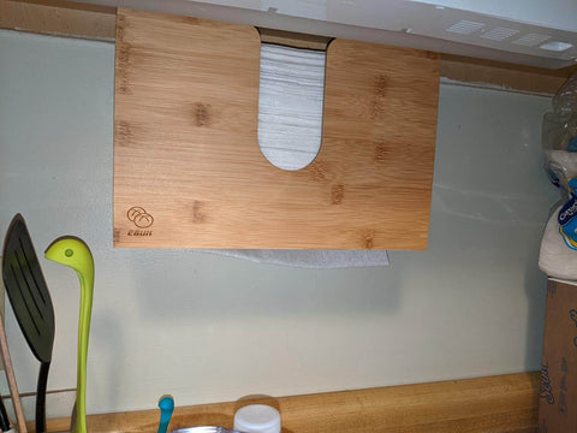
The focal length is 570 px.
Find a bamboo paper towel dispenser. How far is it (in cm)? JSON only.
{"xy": [227, 164], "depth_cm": 48.6}
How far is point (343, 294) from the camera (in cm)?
68.0
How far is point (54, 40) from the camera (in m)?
0.560
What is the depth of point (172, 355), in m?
0.623
